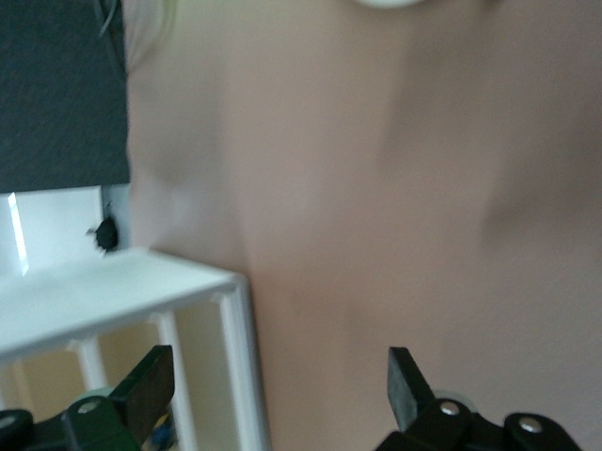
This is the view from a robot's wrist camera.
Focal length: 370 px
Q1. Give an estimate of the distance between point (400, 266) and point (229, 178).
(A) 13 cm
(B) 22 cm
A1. (B) 22 cm

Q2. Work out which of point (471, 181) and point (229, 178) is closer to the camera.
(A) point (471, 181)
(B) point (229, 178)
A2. (A) point (471, 181)

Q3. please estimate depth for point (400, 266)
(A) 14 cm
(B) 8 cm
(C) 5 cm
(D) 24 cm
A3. (D) 24 cm

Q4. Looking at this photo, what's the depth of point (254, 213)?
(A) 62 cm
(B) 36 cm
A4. (B) 36 cm

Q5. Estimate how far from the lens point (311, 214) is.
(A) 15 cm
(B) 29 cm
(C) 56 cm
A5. (B) 29 cm

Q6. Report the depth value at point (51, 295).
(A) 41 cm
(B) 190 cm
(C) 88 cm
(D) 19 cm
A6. (A) 41 cm

